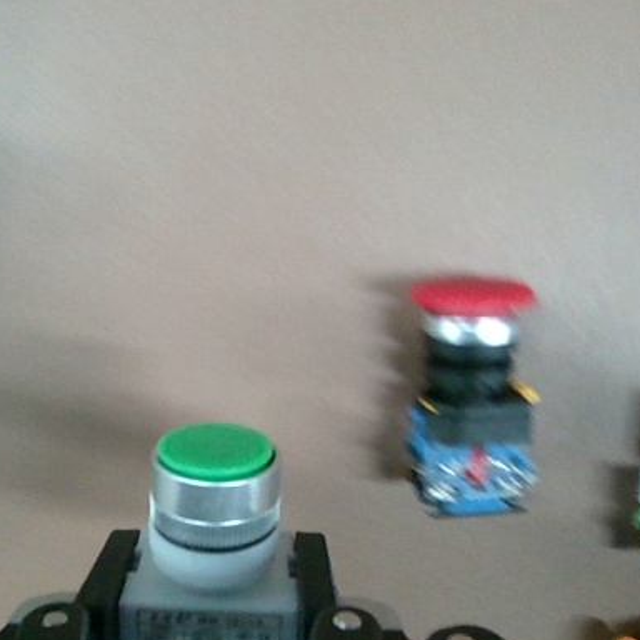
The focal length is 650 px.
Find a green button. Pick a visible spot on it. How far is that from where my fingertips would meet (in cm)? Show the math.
Where the fingertips would meet: pixel (216, 594), depth ≈ 16.4 cm
Green button: pixel (212, 452), depth ≈ 13.3 cm
Ahead = object depth - fingertip depth = 13.3 - 16.4 = -3.1 cm
Right of the fingertips ≈ 0.1 cm
Down from the fingertips ≈ -4.1 cm
Distance = sqrt(ahead^2 + right^2 + down^2) = sqrt((-3.1)^2 + 0.1^2 + (-4.1)^2) = 5.1 cm
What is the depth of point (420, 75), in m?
0.209
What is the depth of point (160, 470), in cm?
12.9
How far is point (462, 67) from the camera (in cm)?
20.9
